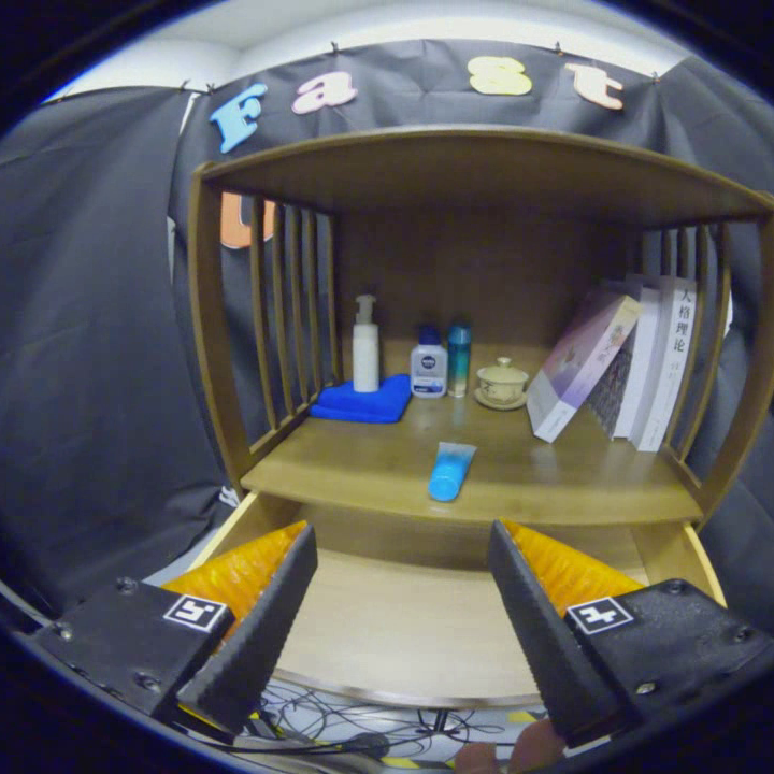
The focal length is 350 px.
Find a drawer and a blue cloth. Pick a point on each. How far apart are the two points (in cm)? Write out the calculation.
Drawer: at (399, 641), depth: about 26.2 cm
Blue cloth: at (342, 404), depth: about 52.4 cm
Offset in the image plane: about 28.6 cm
Depth offset = 52.4 - 26.2 = 26.2 cm
Total distance = sqrt(offset in the image plane^2 + depth offset^2) = sqrt(28.6^2 + 26.2^2) = 38.8 cm
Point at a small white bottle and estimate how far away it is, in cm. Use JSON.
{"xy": [366, 331], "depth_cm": 57.0}
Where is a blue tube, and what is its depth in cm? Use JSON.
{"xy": [457, 453], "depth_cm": 39.6}
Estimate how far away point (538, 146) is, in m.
0.199
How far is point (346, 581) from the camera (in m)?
0.343
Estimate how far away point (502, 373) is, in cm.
53.5
